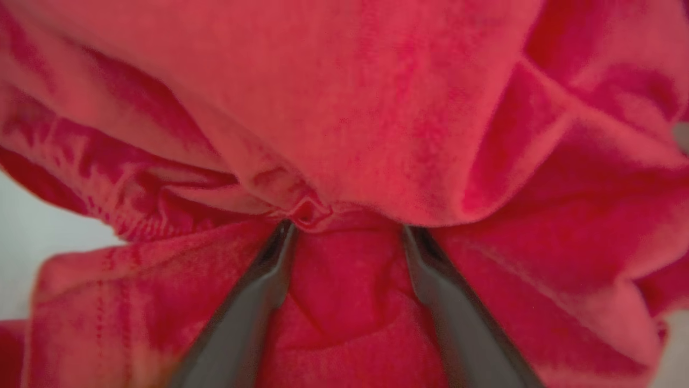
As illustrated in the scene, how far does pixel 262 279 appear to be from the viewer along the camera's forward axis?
0.075m

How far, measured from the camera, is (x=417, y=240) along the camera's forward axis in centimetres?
8.8
